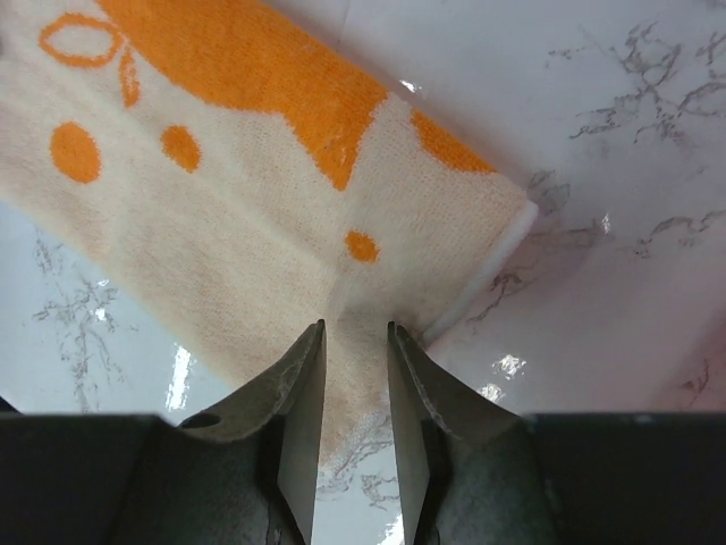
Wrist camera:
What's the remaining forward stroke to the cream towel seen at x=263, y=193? 4.0 centimeters
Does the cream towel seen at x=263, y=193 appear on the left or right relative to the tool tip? Left
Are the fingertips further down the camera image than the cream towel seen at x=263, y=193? Yes
